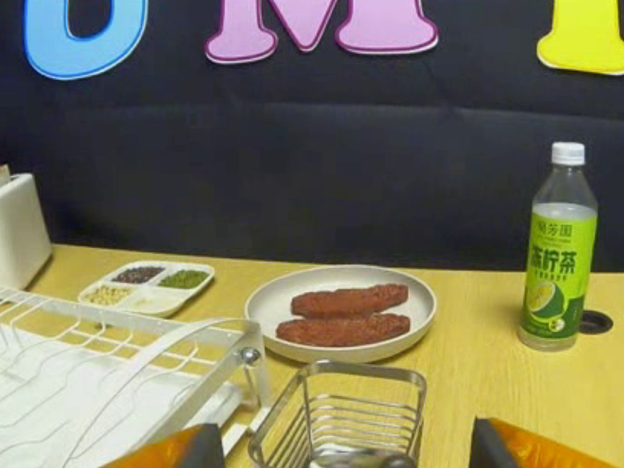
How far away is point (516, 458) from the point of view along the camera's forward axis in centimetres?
11.3

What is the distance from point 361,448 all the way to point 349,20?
629mm

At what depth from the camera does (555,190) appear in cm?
39.2

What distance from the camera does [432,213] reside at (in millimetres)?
728

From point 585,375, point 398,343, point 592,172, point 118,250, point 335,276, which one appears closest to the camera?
point 585,375

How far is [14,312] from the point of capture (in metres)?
0.561

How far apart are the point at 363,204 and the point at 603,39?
472 mm

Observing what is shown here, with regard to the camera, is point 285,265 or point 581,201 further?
point 285,265

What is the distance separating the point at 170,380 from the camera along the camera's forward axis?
1.394ft

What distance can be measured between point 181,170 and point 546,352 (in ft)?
2.011

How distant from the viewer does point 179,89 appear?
74.1cm

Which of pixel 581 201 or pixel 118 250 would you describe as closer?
pixel 581 201

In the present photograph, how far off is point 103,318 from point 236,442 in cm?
16.3

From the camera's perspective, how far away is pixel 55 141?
815 millimetres

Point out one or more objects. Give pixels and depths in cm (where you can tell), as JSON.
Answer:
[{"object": "wire basket", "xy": [340, 459]}, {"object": "rack", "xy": [14, 386], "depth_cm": 40.3}]

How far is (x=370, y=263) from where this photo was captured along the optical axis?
2.533 ft

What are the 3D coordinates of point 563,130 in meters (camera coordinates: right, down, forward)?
(0.366, -0.174, 0.653)

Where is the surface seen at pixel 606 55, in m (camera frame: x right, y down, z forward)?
(0.430, -0.305, 0.605)
